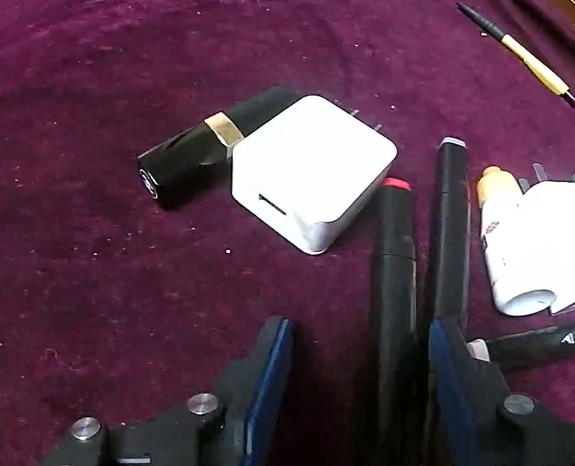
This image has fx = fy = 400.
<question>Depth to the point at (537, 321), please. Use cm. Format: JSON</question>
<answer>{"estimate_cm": 14.3}</answer>
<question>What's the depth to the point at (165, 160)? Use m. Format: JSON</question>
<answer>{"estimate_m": 0.138}</answer>
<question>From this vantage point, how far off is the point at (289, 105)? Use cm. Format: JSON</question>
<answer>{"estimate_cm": 15.9}</answer>
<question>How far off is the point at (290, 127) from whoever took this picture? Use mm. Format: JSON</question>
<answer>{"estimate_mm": 144}</answer>
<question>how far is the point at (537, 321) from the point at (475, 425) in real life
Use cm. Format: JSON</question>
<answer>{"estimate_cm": 10.1}</answer>
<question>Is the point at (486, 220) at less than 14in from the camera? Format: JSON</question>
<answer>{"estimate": true}</answer>
